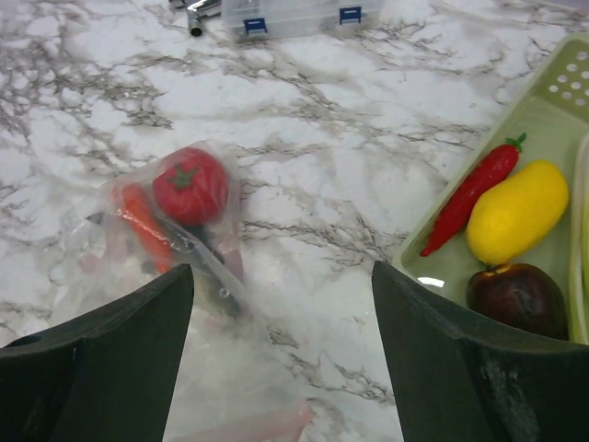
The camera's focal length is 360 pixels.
To separate the orange plastic carrot from the gripper, is it good advice to move the orange plastic carrot toward the camera image's left?
=> yes
If the image were rotated by two quarter turns, would the orange plastic carrot sit on the left or right?
=> right
